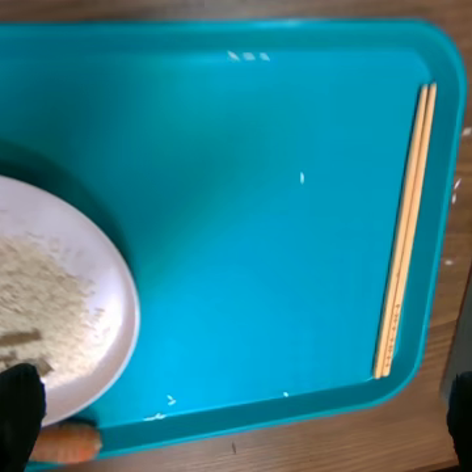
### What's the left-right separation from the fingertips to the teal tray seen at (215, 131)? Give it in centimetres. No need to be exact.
left 2 cm

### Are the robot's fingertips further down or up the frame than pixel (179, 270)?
down

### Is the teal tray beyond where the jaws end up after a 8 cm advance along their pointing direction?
yes

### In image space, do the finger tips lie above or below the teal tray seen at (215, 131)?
below

